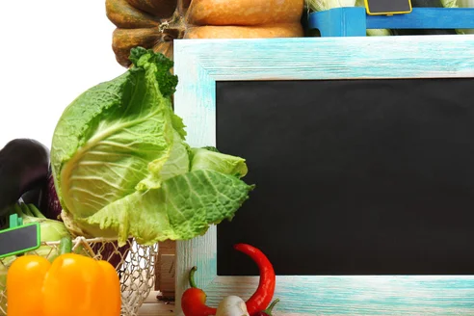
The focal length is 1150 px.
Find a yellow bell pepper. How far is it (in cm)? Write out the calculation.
Pixel: (62, 306)
Edge pixels: (8, 312), (119, 299)
Size in pixels = √((119 - 8)² + (312 - 299)²) = 112 px
Actual size ≈ 9.0 cm
Depth = focal length · actual size / size in pixels = 1150 · 9.0 / 112 = 92.4 cm
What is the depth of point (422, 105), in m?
1.09
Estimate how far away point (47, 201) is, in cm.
110.3
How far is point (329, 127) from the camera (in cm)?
109.2
